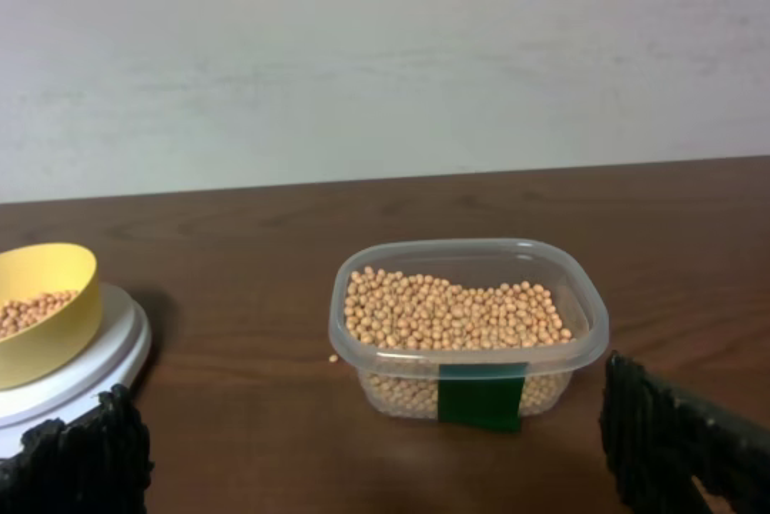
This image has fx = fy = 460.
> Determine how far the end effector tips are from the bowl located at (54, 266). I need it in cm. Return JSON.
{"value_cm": 35}
